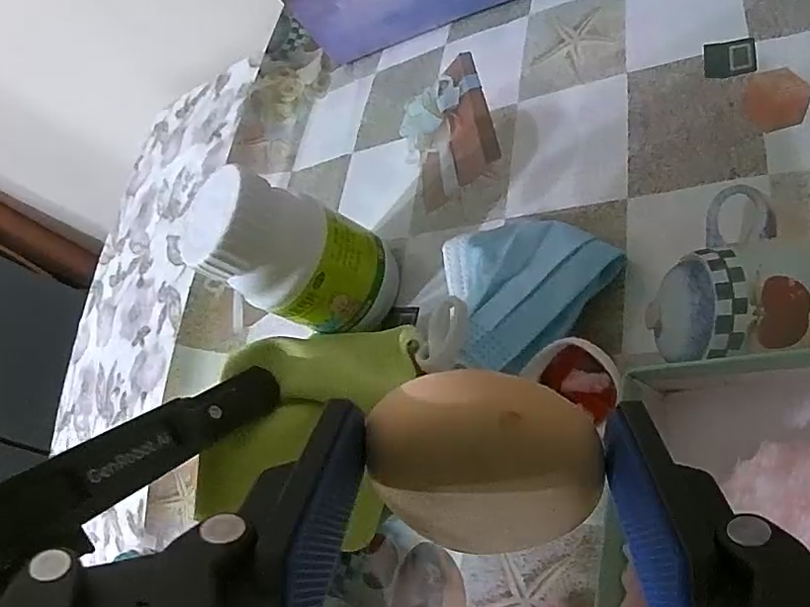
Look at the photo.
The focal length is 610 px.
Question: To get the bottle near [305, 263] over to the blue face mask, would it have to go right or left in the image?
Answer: right

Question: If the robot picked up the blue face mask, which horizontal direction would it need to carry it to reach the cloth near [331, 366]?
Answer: left

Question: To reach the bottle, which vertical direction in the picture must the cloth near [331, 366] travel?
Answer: up

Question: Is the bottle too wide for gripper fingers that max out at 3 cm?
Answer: yes

